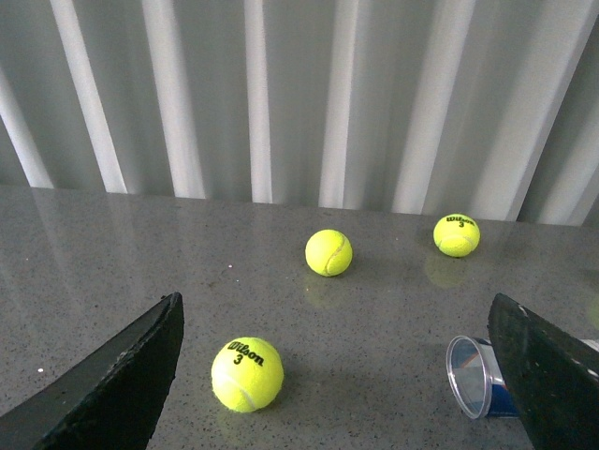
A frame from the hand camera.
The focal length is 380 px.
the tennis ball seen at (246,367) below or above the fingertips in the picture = below
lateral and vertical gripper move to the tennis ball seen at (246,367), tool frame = 5.5 centimeters to the left; 20.3 centimeters down
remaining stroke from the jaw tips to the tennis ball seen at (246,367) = 14.9 centimeters
